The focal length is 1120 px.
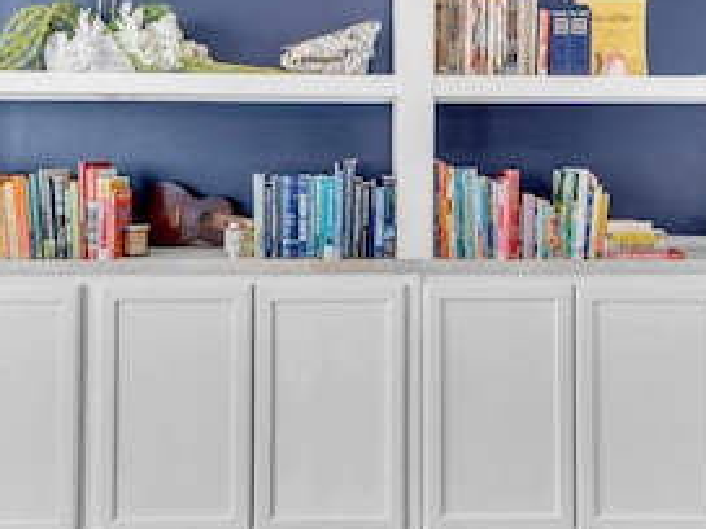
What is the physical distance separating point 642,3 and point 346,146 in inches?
41.6

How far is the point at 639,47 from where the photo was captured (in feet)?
11.6

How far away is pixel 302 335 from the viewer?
3242 millimetres

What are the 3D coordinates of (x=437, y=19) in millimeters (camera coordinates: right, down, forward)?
(251, -731, 3284)

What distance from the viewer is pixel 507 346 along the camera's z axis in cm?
326

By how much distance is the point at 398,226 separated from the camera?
3.28 meters

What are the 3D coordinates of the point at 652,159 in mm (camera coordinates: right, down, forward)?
(984, -346, 3648)

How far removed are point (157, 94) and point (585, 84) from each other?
1.26 meters

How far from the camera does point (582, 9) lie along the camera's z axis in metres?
3.34

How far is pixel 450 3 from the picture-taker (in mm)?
3284

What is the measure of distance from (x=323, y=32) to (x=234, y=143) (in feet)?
1.52

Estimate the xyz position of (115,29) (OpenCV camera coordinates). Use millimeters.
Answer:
(-711, -704, 3309)

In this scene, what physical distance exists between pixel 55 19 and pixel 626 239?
184cm

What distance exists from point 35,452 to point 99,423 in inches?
7.9

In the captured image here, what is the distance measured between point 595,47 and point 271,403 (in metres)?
1.51

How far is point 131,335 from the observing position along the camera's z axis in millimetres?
3231

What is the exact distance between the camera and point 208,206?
3.57m

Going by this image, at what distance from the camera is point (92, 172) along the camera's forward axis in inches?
129
